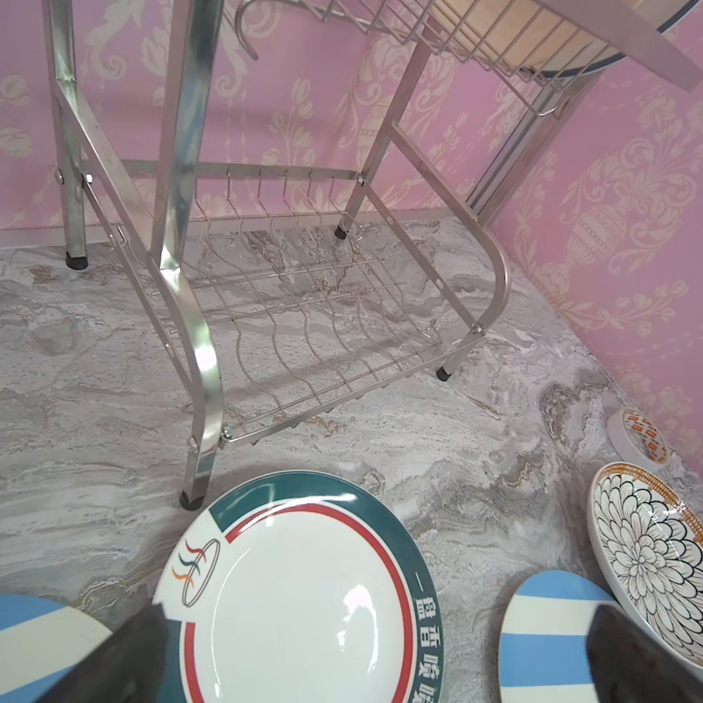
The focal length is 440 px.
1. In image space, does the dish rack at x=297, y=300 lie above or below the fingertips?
In the camera image, the dish rack at x=297, y=300 is above the fingertips.
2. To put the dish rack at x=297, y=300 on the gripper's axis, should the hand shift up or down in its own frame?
To aim directly at the dish rack at x=297, y=300, the end effector must shift, in its own frame, down.
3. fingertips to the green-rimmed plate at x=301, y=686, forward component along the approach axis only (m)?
0.110 metres forward.
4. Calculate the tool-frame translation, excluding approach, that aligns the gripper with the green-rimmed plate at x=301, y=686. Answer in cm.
To center the green-rimmed plate at x=301, y=686 on the tool axis, the gripper moves 4.7 centimetres to the left and 20.7 centimetres down.
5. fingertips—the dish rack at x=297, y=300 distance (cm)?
About 42.3 centimetres from the dish rack at x=297, y=300.
